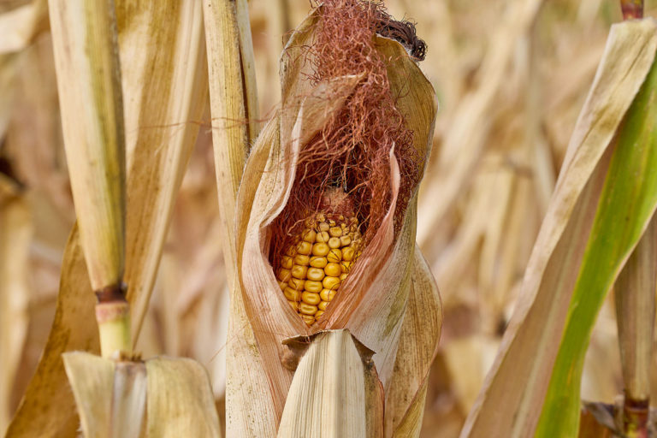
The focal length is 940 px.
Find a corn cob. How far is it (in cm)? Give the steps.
Location: (319, 263)
Endpoints: (296, 310), (342, 215)
Size in pixels = √((342 - 296)² + (310 - 215)²) = 106 px
Actual size ≈ 5.3 cm
Distance from the camera = focal length · actual size / size in pixels = 940 · 5.3 / 106 = 47.0 cm
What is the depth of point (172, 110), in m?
0.532
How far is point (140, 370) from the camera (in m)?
0.440
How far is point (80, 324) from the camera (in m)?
0.555
